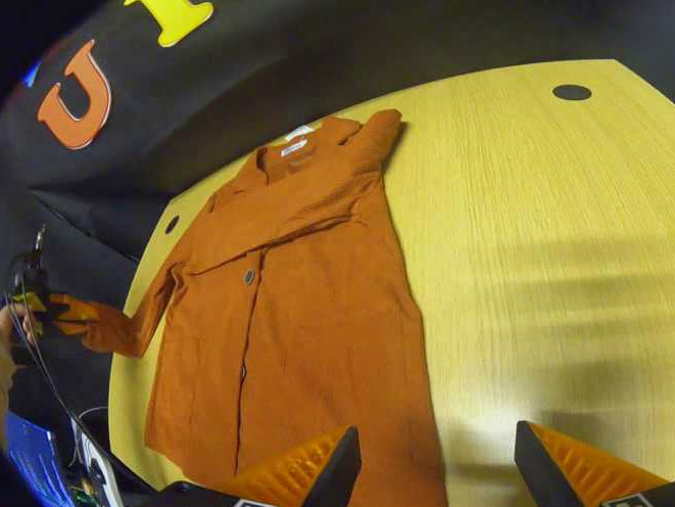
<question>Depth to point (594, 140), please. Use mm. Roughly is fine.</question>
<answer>264</answer>
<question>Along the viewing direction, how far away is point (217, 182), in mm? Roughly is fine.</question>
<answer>723</answer>
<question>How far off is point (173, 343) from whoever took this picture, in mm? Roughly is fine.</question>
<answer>460</answer>
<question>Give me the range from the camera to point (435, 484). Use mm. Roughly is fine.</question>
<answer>176</answer>
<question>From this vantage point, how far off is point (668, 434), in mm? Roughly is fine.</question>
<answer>98</answer>
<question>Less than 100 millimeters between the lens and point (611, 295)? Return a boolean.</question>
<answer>False</answer>
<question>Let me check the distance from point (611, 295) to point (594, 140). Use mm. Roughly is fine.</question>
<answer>219</answer>
